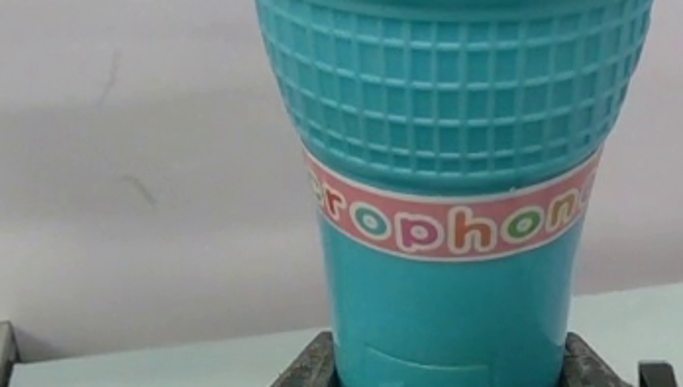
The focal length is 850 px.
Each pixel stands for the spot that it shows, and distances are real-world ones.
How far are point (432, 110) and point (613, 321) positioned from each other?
706mm

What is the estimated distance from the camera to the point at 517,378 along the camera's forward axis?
10.5 centimetres

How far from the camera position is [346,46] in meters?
0.08

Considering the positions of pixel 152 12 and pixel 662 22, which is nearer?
pixel 152 12

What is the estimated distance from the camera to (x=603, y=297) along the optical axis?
0.77 metres

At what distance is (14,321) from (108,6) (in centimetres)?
28.5

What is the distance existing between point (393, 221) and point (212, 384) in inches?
23.91

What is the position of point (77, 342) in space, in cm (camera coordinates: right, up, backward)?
(-23.0, -13.3, -77.4)

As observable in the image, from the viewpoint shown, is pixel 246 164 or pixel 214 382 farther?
pixel 246 164

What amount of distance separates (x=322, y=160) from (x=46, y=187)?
0.66 m

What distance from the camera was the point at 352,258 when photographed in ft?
0.33

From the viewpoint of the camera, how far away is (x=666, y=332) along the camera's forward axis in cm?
71.7

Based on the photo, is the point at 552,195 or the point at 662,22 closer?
the point at 552,195

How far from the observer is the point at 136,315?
0.77 metres

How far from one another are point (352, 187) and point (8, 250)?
2.268 ft

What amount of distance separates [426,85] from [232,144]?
649 millimetres

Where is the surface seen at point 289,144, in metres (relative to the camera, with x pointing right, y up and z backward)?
(-0.041, 0.040, -0.730)

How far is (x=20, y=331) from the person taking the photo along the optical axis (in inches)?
29.91

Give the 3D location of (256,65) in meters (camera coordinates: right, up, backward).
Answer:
(-0.065, 0.100, -0.697)

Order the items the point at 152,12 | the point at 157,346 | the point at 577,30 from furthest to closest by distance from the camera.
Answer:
the point at 157,346 → the point at 152,12 → the point at 577,30

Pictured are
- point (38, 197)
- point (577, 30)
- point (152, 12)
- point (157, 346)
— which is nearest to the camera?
point (577, 30)

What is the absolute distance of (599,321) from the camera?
736mm

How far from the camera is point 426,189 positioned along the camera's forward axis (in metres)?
0.09
